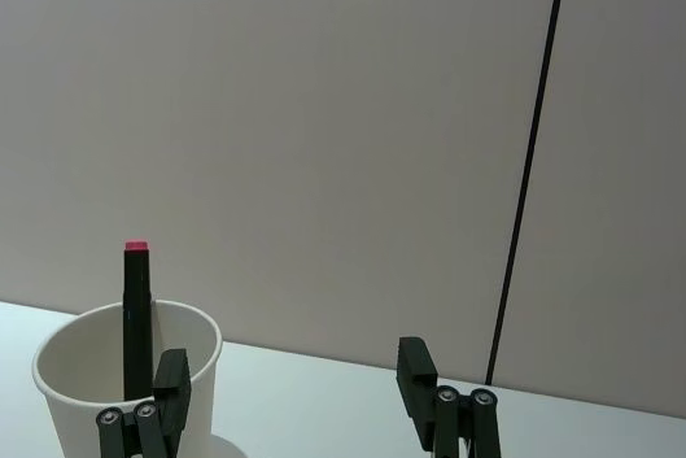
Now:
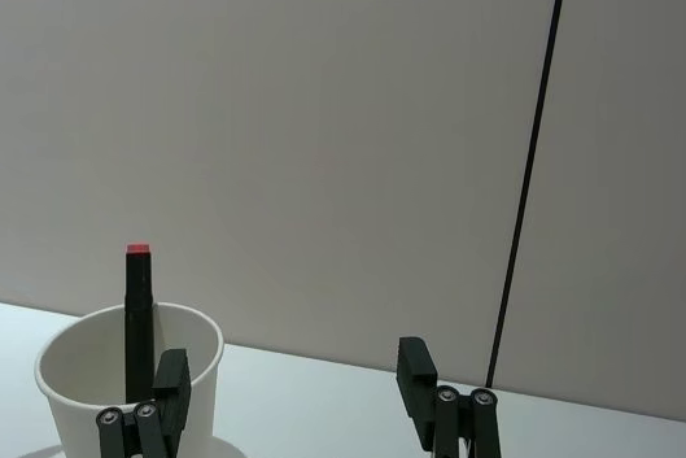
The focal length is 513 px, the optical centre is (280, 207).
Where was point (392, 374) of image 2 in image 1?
[392, 372]
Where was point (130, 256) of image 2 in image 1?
[128, 253]
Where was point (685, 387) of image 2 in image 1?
[685, 383]
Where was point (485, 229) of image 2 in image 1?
[485, 225]
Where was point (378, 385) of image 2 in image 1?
[377, 384]
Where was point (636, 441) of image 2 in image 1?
[636, 438]
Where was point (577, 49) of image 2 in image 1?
[577, 44]
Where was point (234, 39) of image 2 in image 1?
[231, 35]
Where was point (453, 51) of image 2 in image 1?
[452, 46]
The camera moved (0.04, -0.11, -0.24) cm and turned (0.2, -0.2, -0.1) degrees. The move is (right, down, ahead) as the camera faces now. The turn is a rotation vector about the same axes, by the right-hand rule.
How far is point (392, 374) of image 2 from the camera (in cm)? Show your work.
Same point in image 1: (392, 372)
Lens distortion: small
Corrected for the turn = (392, 372) rotated by (-0.2, 0.2, 0.1) degrees = (394, 374)
Parallax in x = 394 − 392 = 2 px, too small to triangulate
Depth by eye ≈ 40.1 cm
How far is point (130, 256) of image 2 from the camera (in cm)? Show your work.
Same point in image 1: (128, 253)
Lens distortion: small
Corrected for the turn = (128, 253) rotated by (-0.2, 0.2, 0.1) degrees = (130, 254)
Parallax in y = 254 − 256 = -2 px, too small to triangulate
Depth by eye ≈ 27.9 cm
